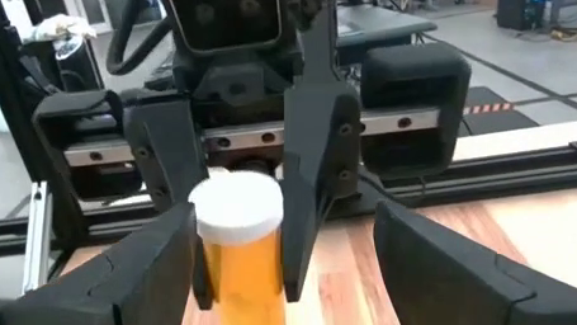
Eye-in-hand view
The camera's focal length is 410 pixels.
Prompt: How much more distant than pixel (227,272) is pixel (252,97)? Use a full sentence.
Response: The distance from the camera to pixel (252,97) exceeds that to pixel (227,272) by 6.2 cm.

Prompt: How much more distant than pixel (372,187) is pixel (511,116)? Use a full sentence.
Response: The distance from the camera to pixel (511,116) exceeds that to pixel (372,187) by 216.7 cm.

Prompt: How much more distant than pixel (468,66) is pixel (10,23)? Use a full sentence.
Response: The distance from the camera to pixel (10,23) exceeds that to pixel (468,66) by 25.8 cm.

